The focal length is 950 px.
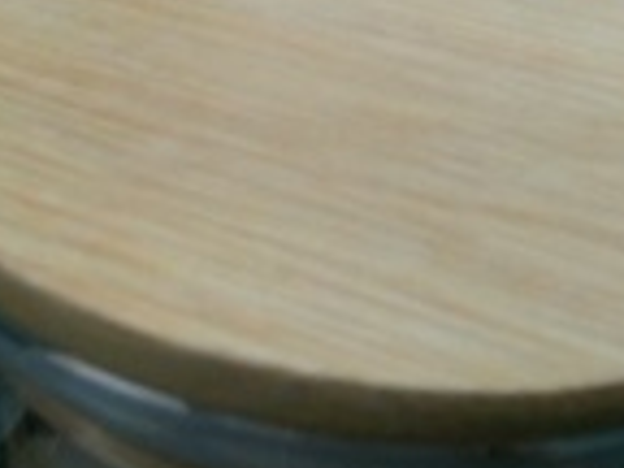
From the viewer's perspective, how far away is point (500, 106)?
73 mm

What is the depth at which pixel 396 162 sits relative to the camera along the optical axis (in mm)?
66

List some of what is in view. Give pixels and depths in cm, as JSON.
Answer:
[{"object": "round bamboo lid", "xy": [361, 140], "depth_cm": 6.8}]

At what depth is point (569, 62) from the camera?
80 mm

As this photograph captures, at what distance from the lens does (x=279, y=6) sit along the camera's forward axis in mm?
82

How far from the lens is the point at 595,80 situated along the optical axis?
0.257 ft

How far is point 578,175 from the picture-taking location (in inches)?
2.67

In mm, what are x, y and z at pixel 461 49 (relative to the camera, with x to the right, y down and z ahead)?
(12, -15, 79)

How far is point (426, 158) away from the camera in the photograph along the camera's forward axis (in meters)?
0.07

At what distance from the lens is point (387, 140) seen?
68 mm
